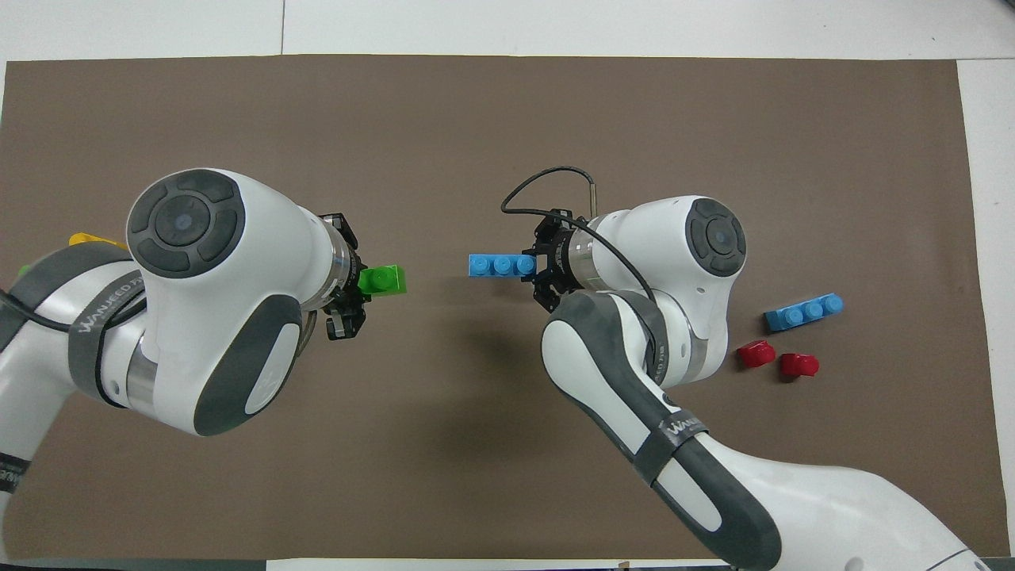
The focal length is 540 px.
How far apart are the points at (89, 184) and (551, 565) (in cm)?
94.8
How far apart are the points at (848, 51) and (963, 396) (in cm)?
57.9
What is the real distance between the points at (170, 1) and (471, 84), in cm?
53.3
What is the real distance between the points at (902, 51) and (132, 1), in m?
1.29
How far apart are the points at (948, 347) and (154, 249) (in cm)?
104.3
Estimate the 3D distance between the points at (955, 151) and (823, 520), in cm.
83.6
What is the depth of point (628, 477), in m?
0.82
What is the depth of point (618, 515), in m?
0.81
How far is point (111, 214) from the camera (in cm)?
87.7
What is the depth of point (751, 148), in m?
0.88
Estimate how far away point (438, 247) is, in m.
0.87
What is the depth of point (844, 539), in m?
0.34
